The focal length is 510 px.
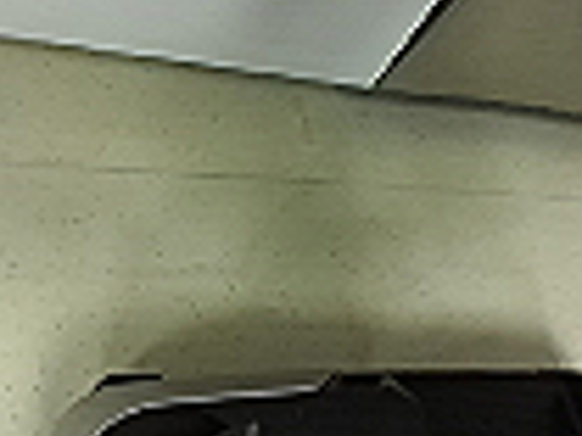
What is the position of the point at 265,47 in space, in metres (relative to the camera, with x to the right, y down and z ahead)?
(-0.028, -0.198, 0.602)

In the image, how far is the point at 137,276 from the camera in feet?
1.993

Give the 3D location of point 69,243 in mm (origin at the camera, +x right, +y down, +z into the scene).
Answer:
(-251, 29, 601)

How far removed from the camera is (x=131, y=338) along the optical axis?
0.582 meters

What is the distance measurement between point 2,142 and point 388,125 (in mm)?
519

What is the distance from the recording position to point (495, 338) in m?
0.722

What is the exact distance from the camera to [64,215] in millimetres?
610

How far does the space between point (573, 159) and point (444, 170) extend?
299 mm

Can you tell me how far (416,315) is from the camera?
69.5 centimetres

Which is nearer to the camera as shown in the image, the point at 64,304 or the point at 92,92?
the point at 64,304

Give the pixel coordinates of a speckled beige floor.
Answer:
[282,254]

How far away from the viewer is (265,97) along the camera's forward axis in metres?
0.740

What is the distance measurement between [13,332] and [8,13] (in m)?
0.328

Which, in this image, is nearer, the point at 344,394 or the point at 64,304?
the point at 344,394

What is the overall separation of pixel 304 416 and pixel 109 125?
0.473 meters

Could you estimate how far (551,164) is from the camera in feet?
2.904

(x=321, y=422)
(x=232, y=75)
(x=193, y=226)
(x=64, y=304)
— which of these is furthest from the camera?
(x=232, y=75)

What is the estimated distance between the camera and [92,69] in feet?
2.225
